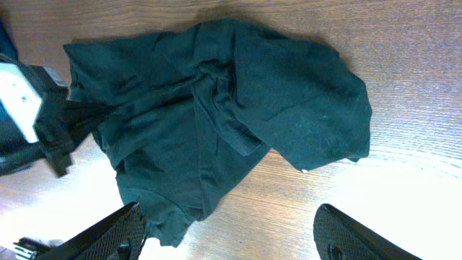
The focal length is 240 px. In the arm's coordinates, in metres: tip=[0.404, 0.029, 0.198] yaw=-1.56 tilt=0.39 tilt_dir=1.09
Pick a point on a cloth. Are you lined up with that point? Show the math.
Cloth: at (224, 90)
Going straight down, the gripper lands at: (282, 127)
Gap right in the picture ≈ -0.078 m
Gap up in the picture ≈ 0.034 m
Picture right, in the arm's axes = (cos(yaw), sin(yaw)) = (cos(-1.56), sin(-1.56)) = (0.011, -1.000)
Picture up, in the arm's axes = (-sin(yaw), cos(yaw)) = (1.000, 0.011)
Move = gap right · picture right + gap up · picture up = -0.078 · (0.011, -1.000) + 0.034 · (1.000, 0.011) = (0.033, 0.078) m
New position = tip + move = (0.404, 0.029) + (0.033, 0.078) = (0.437, 0.107) m
Distance to move = √(0.033² + 0.078²) = 0.085 m
Lined up (within 0.02 m)? 0.085 ≥ 0.02, so no
